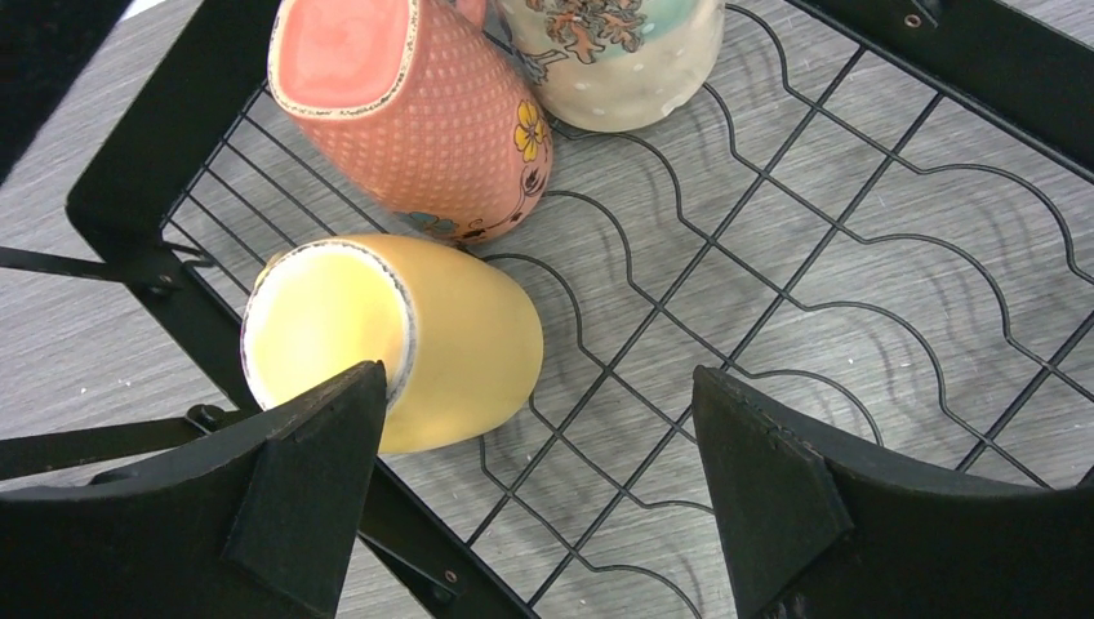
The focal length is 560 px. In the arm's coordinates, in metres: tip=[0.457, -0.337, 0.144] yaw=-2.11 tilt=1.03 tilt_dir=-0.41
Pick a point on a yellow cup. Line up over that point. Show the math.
Yellow cup: pixel (367, 297)
Spot straight below the gripper: (585, 386)
Offset right in the image ≈ -0.047 m
Offset up in the image ≈ 0.022 m
Image right, in the arm's axes = (cos(yaw), sin(yaw)) = (cos(-2.11), sin(-2.11)) = (-0.513, -0.858)
Image up, in the arm's axes = (-sin(yaw), cos(yaw)) = (0.858, -0.513)
Move = offset right × image right + offset up × image up = -0.047 × (-0.513, -0.858) + 0.022 × (0.858, -0.513) = (0.043, 0.029) m
New position = tip + move = (0.457, -0.337) + (0.043, 0.029) = (0.500, -0.308) m
Distance to move = √(0.043² + 0.029²) = 0.052 m
Already lined up (within 0.02 m)? 0.052 ≥ 0.02, so no
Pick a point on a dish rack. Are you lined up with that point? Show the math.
Dish rack: pixel (754, 241)
Spot straight below the gripper: (585, 386)
Offset right in the image ≈ 0.076 m
Offset up in the image ≈ 0.065 m
Image right, in the arm's axes = (cos(yaw), sin(yaw)) = (cos(-2.11), sin(-2.11)) = (-0.513, -0.858)
Image up, in the arm's axes = (-sin(yaw), cos(yaw)) = (0.858, -0.513)
Move = offset right × image right + offset up × image up = 0.076 × (-0.513, -0.858) + 0.065 × (0.858, -0.513) = (0.017, -0.099) m
New position = tip + move = (0.457, -0.337) + (0.017, -0.099) = (0.474, -0.436) m
Distance to move = √(0.017² + (-0.099)²) = 0.100 m
Lined up (within 0.02 m)? 0.100 ≥ 0.02, so no
